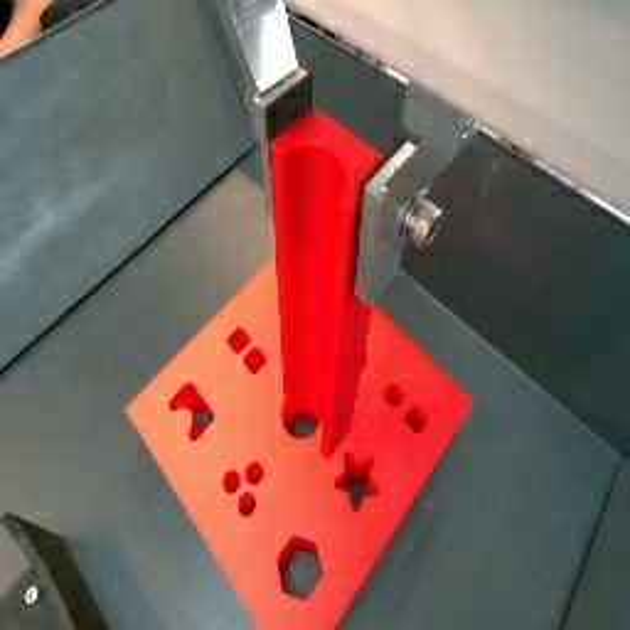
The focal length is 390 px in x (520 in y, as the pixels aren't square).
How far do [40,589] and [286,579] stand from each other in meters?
0.214

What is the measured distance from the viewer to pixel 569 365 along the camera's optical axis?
367mm

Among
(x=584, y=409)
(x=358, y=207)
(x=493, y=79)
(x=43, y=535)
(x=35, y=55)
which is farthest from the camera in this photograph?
(x=35, y=55)

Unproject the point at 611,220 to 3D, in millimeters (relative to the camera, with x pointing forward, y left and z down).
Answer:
(283, -226, -53)

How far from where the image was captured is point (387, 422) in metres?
0.342

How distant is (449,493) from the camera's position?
0.362 meters

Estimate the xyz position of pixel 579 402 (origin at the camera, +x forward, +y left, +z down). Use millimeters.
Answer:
(378, -270, 65)

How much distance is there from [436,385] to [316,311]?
0.749ft

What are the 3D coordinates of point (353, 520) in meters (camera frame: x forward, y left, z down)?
(0.307, -0.036, 0.124)

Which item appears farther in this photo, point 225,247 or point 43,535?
point 225,247

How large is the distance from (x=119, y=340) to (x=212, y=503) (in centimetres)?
20.7

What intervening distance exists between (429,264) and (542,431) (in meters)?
0.173

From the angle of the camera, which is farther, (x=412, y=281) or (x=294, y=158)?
(x=412, y=281)

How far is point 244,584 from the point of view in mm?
289

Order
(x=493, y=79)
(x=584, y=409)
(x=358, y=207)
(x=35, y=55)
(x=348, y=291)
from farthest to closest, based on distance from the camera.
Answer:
(x=35, y=55) → (x=584, y=409) → (x=348, y=291) → (x=358, y=207) → (x=493, y=79)

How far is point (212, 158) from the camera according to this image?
539 mm

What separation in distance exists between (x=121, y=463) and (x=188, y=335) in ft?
0.396

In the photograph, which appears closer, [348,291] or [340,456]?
[348,291]

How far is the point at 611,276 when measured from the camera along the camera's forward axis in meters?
0.302

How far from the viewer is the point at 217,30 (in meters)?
0.536

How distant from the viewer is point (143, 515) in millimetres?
359

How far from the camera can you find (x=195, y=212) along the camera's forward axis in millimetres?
518

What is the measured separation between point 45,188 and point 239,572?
1.283 ft
